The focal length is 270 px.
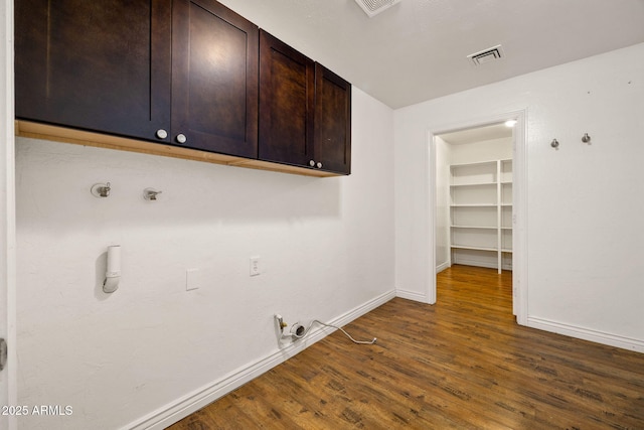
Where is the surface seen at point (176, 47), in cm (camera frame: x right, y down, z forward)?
(-68, -78, 123)

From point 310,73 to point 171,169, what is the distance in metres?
1.16

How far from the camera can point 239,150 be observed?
1.48 m

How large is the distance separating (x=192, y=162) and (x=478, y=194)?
5.51 m

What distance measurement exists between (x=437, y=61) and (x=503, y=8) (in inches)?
26.0

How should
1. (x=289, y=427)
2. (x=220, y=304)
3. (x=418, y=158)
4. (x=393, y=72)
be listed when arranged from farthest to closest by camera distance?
(x=418, y=158) → (x=393, y=72) → (x=220, y=304) → (x=289, y=427)

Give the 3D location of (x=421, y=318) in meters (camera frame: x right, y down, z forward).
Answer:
(1.07, 1.12, 2.86)

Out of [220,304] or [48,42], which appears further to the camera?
[220,304]

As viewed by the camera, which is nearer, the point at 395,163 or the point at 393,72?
the point at 393,72

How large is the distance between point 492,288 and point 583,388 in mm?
2256

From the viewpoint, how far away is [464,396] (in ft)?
5.50

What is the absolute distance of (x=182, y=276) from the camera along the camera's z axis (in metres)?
1.55

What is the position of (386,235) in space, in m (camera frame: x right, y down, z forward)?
(0.84, 0.26, 3.43)

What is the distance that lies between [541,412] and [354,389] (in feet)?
3.56

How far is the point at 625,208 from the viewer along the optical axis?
2.24 m

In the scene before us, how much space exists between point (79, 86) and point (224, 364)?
65.4 inches

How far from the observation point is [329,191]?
8.43 ft

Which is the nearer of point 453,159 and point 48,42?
point 48,42

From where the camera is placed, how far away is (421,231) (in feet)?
11.0

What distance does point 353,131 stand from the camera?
2875 mm

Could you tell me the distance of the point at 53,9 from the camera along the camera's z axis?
928 mm

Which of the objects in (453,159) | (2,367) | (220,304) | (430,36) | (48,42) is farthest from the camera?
(453,159)

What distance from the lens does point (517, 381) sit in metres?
1.82
